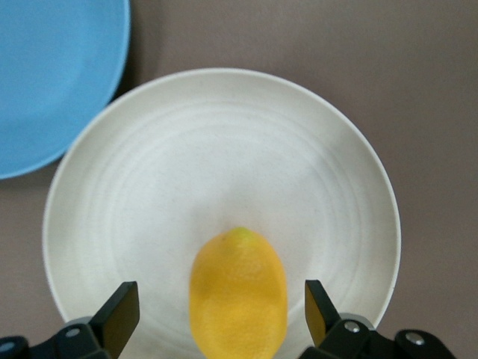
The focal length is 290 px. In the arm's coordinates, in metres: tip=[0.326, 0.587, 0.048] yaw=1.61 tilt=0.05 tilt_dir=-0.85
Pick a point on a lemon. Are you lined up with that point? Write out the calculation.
Lemon: pixel (239, 295)
Going straight down, the gripper lands at: (221, 286)
Error right in the image: about 0.011 m
Error up in the image: about 0.000 m
Image right, in the arm's axes = (cos(yaw), sin(yaw)) = (cos(1.61), sin(1.61)) = (-0.039, 0.999)
Image up, in the arm's axes = (-sin(yaw), cos(yaw)) = (-0.999, -0.039)
Move = error right * image right + error up * image up = 0.011 * (-0.039, 0.999) + 0.000 * (-0.999, -0.039) = (0.000, 0.011) m
Goal = tip + move = (0.326, 0.587) + (0.000, 0.011) = (0.326, 0.598) m
Length of the move = sqrt(0.000^2 + 0.011^2) = 0.011 m
Lined up (within 0.02 m)? 0.011 < 0.02, so yes
